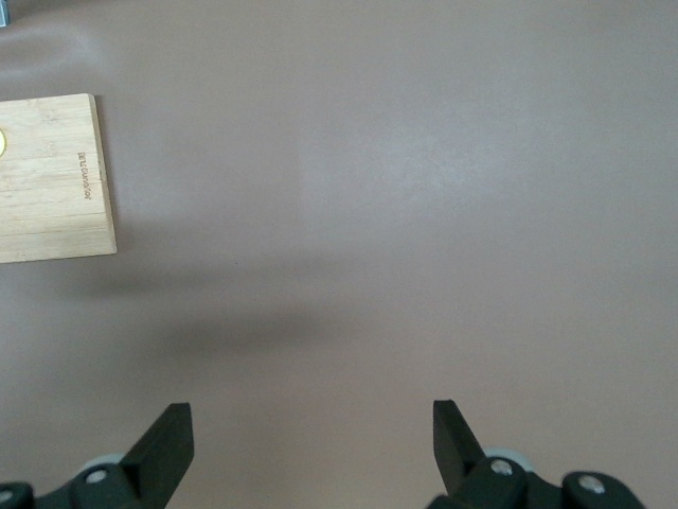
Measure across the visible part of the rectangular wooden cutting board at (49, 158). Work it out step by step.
Real size ≈ 23.8 cm
Edges: (44, 97), (58, 258)
Apparent size = √((58 − 44)² + (258 − 97)²) = 162 px
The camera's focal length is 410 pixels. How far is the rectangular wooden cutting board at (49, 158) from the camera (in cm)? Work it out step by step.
Depth = focal length × real size ÷ apparent size = 410 × 23.8 ÷ 162 = 60.2 cm
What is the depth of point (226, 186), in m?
0.62
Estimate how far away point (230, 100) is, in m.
0.60
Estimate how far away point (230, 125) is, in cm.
60.5
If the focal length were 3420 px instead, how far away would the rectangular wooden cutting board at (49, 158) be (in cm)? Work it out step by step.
Depth = focal length × real size ÷ apparent size = 3420 × 23.8 ÷ 162 = 502.4 cm
